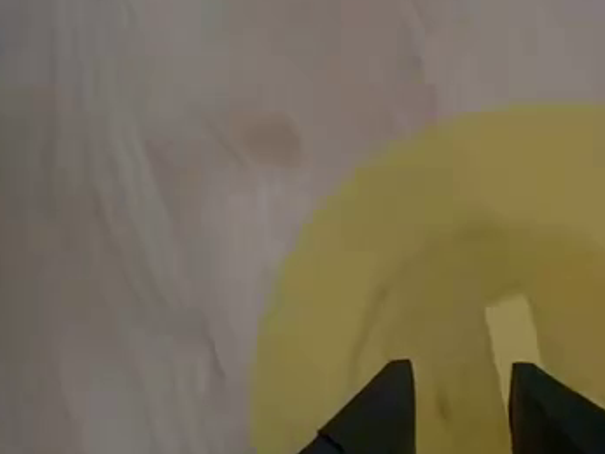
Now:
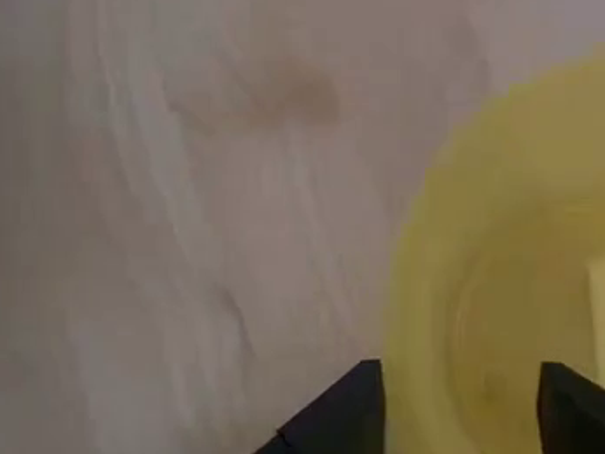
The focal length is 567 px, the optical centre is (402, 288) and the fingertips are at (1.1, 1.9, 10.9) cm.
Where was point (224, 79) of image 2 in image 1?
[198, 126]
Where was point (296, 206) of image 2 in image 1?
[260, 243]
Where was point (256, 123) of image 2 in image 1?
[225, 166]
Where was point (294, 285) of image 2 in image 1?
[260, 316]
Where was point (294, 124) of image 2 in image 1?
[260, 167]
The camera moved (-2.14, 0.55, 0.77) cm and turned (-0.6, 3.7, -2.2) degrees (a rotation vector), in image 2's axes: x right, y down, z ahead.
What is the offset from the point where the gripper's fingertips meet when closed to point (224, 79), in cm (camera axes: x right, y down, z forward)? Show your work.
Same point in image 1: (198, 126)
Lens distortion: small
Without the rotation = (198, 126) rotated by (0.6, -3.7, 2.2) degrees = (162, 107)
Parallax in x = 162 − 224 = -62 px
Pixels from centre = 162 − 402 = -240 px
Depth = (focal length × move right − pixels from centre × move ahead) / parallax = (567 × (-2.14) − (-240) × 0.77) / (-62) = (-1213.38 − (-184.8)) / (-62) = -1028.58 / (-62) = 16.6 cm
Right of the camera = (x − centre x) × depth / focal length = (224 − 402) × 16.6 / 567 = -5.2 cm
Down from the camera = (y − centre y) × depth / focal length = (79 − 288) × 16.6 / 567 = -6.1 cm
Offset = (right, down, depth) − fingertips = (-5.2, -6.1, 16.6) − (1.1, 1.9, 10.9) = (-6.3, -8.0, 5.7) cm
Between the fingers? no
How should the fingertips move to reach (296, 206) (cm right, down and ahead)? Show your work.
Same point in image 1: (260, 243)
Lens distortion: small
Without the rotation = (260, 243) rotated by (0.6, -3.7, 2.2) degrees = (222, 230)
Parallax in x = 222 − 296 = -74 px
Pixels from centre = 222 − 402 = -180 px
Depth = (focal length × move right − pixels from centre × move ahead) / parallax = (567 × (-2.14) − (-180) × 0.77) / (-74) = (-1213.38 − (-138.6)) / (-74) = -1074.78 / (-74) = 14.5 cm
Right of the camera = (x − centre x) × depth / focal length = (296 − 402) × 14.5 / 567 = -2.7 cm
Down from the camera = (y − centre y) × depth / focal length = (206 − 288) × 14.5 / 567 = -2.1 cm
Offset = (right, down, depth) − fingertips = (-2.7, -2.1, 14.5) − (1.1, 1.9, 10.9) = (-3.8, -4.0, 3.6) cm
Between the fingers? no
